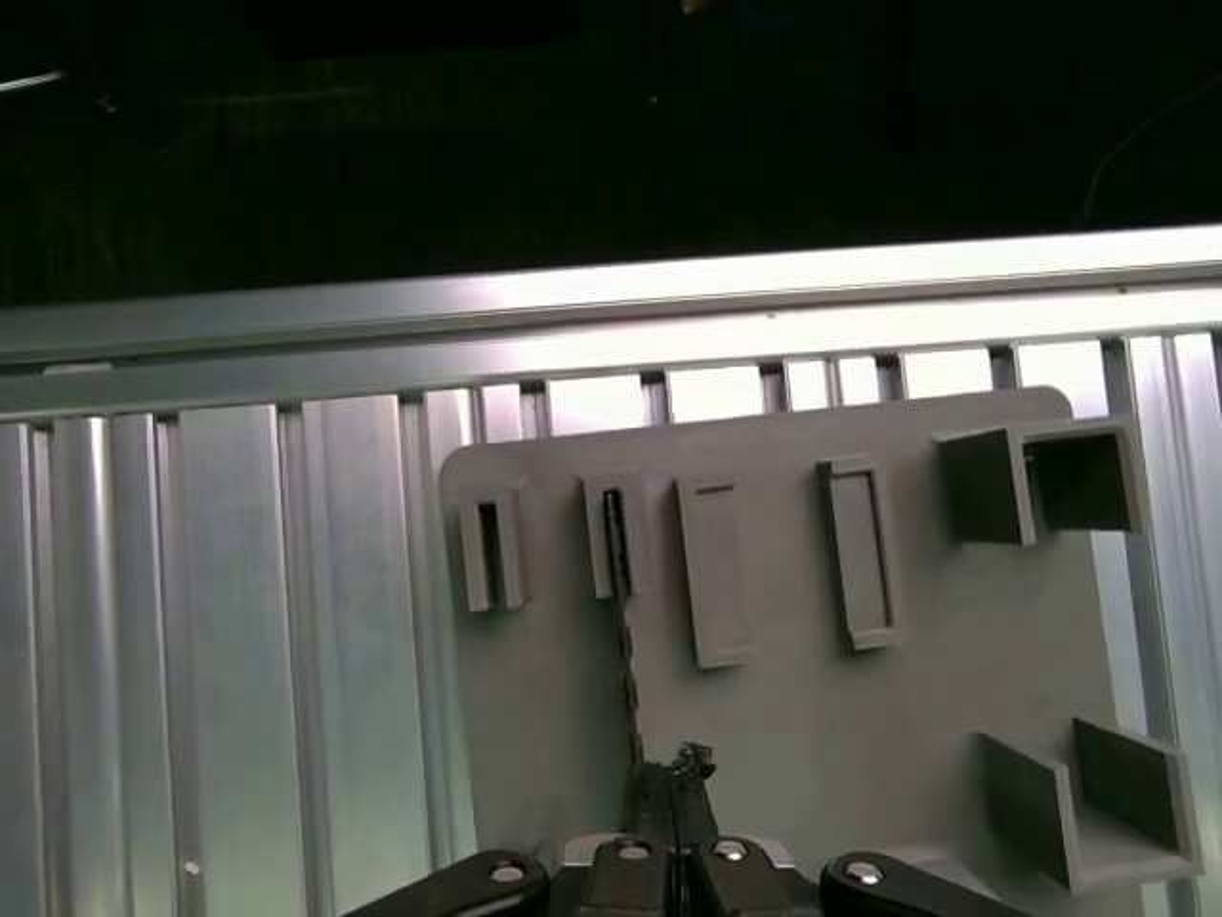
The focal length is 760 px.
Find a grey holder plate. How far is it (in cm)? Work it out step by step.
Position in the image: (829, 631)
Opposite edges: (466, 714), (1104, 649)
Size in pixels = √((1104 − 466)² + (714 − 649)²) = 641 px
Real size ≈ 20.6 cm
Distance from the camera = focal length × real size ÷ size in pixels = 760 × 20.6 ÷ 641 = 24.4 cm
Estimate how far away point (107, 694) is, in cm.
23.5
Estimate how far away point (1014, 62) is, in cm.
108.5
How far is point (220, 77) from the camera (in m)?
1.020
